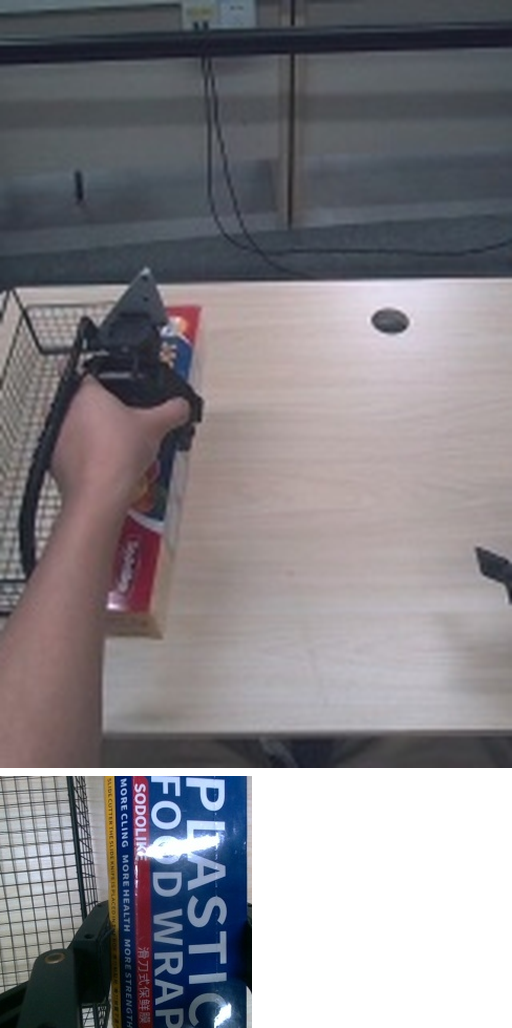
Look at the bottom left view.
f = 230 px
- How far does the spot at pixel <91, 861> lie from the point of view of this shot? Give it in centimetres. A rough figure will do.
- It's about 24 cm away.
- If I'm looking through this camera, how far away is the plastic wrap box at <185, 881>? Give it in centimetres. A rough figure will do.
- The depth is 8 cm.
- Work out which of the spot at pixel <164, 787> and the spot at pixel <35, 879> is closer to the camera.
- The spot at pixel <164, 787> is nearer the lens.
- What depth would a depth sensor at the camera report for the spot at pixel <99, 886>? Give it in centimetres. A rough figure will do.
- Roughly 24 cm.
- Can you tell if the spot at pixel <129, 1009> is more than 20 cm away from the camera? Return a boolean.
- false
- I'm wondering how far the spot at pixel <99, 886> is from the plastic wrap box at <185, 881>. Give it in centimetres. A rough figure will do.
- approx 17 cm
